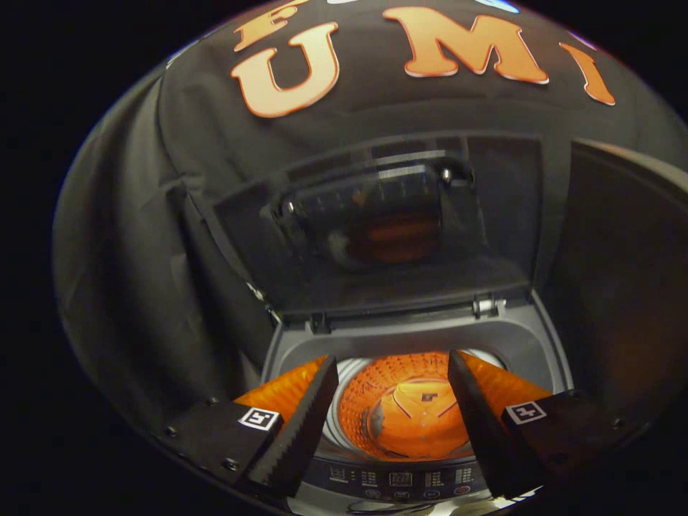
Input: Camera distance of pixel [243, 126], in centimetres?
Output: Approx. 52.6 centimetres
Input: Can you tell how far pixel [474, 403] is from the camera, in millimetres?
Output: Approx. 74 millimetres
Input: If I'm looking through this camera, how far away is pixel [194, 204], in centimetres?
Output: Approx. 65.6 centimetres
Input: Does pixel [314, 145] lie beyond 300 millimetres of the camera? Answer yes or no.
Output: Yes
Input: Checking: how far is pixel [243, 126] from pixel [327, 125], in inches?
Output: Approx. 10.4 inches
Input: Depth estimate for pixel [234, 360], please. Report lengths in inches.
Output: Approx. 32.3 inches
